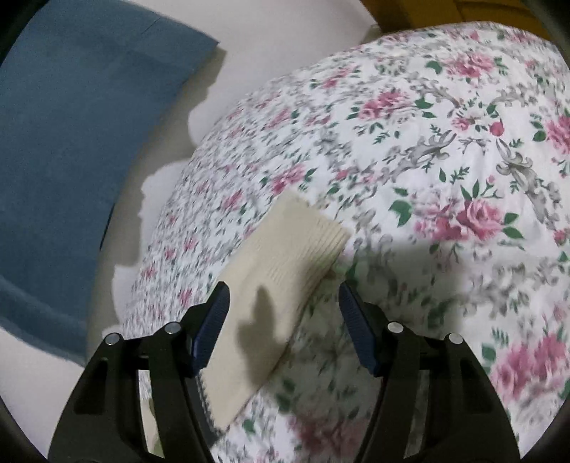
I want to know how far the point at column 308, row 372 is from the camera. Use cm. 11.3 cm, roughly.
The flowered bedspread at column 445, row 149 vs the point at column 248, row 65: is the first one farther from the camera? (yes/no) No
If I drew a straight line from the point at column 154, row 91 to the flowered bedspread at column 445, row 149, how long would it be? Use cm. 75.2 cm or so.
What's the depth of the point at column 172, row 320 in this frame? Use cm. About 28.3 cm from the camera.
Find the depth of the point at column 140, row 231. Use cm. The depth is 68.1 cm.
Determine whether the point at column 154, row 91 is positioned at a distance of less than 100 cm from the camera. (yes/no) Yes
